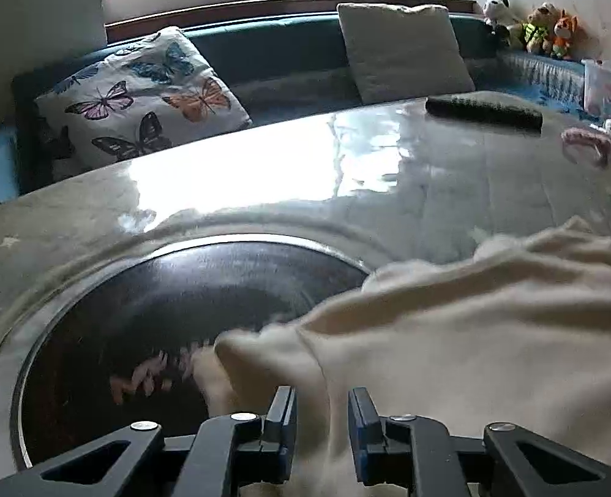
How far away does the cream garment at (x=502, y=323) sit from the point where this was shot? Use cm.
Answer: 21.4 centimeters
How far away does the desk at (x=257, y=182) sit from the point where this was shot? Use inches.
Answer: 16.7 inches
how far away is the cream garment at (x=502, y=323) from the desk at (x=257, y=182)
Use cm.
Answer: 27.3 centimeters
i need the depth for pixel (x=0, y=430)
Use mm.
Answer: 198 millimeters
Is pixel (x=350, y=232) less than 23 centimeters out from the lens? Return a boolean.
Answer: False
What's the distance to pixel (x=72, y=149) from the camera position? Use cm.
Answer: 130.6 centimeters
